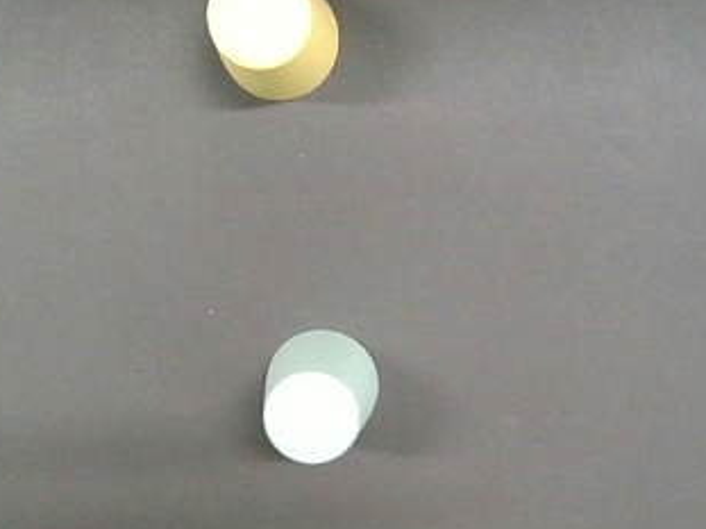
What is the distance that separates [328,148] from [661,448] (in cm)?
30.3

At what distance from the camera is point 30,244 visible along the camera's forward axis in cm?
59.5

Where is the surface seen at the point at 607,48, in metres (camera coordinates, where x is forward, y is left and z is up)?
(0.565, -0.161, 0.135)

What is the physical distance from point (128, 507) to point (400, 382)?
21.2 centimetres

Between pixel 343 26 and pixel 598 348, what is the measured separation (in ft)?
0.878

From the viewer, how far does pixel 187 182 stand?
0.586 m

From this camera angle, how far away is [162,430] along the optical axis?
60.3cm

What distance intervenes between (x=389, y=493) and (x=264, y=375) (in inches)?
4.70

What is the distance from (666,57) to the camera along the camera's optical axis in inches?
22.17

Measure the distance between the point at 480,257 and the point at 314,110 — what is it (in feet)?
0.472

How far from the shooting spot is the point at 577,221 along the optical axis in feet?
1.889

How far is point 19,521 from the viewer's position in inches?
24.22

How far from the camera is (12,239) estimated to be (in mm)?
595

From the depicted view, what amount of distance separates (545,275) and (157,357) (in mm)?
267

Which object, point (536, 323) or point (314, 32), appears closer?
point (314, 32)

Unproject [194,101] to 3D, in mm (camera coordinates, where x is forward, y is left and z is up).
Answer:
(580, 102, 104)

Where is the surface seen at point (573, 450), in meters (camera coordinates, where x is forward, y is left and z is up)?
(0.591, -0.151, -0.128)

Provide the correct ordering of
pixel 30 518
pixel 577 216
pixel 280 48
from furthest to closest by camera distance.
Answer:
pixel 30 518 → pixel 577 216 → pixel 280 48

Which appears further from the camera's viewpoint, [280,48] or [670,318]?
[670,318]

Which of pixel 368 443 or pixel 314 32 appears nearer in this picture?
pixel 314 32

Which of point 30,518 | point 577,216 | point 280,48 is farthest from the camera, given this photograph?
point 30,518

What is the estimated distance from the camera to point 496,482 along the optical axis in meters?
0.596

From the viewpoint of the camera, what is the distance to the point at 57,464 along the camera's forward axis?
2.000 feet
